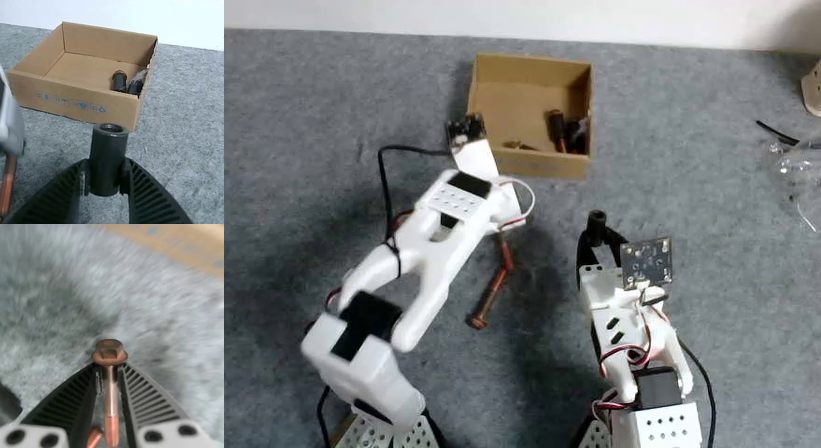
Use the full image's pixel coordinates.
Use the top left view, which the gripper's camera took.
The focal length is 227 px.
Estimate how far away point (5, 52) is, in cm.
38.4
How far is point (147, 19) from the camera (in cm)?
40.8
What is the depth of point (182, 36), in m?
0.415
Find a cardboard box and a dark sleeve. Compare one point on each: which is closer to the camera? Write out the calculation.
Cardboard box: at (76, 103), depth: about 25.5 cm
Dark sleeve: at (105, 159), depth: about 10.8 cm
Compare the depths: 10.8 < 25.5
Answer: dark sleeve
